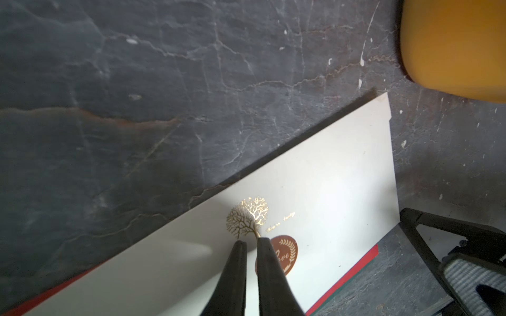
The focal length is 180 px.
**State the gripper-frame displacement from the fingertips to the flat cream paper envelope @ column 315, row 177.
(1) 4.0 cm to the right / 2.4 cm down / 3.0 cm forward
(2) 4.0 cm to the right / 2.4 cm up / 3.0 cm forward
(3) 4.0 cm to the left / 2.4 cm up / 3.0 cm forward
(4) 4.0 cm to the left / 2.4 cm down / 3.0 cm forward**
2

